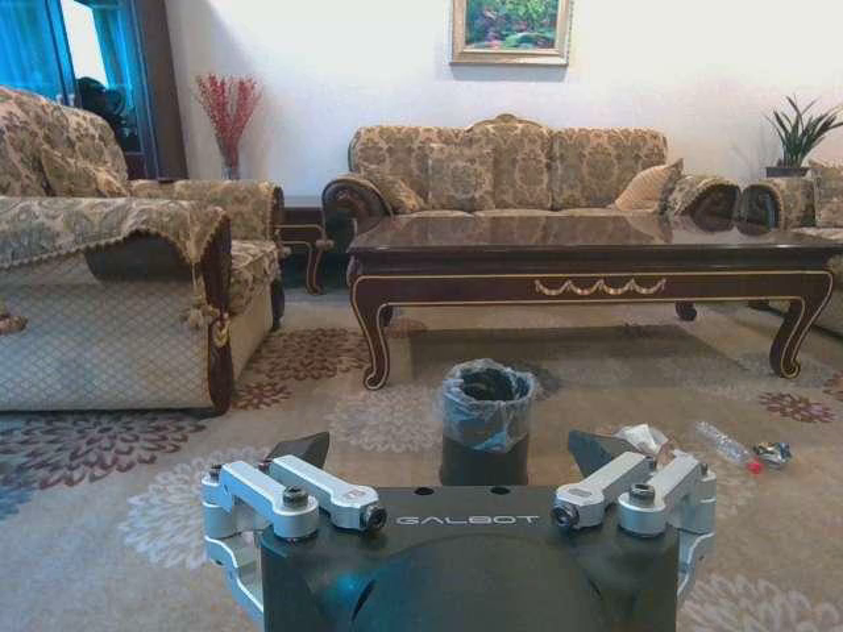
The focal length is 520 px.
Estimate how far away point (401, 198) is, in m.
2.877
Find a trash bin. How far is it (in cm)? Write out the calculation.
Pixel: (476, 450)
Endpoints: (443, 422), (528, 422)
Apparent size = 528 − 443 = 85 px
Real size ≈ 19.9 cm
Distance from the camera = focal length × real size / apparent size = 520 × 19.9 / 85 = 121.7 cm
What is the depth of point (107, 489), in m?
1.280
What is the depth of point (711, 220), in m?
2.463
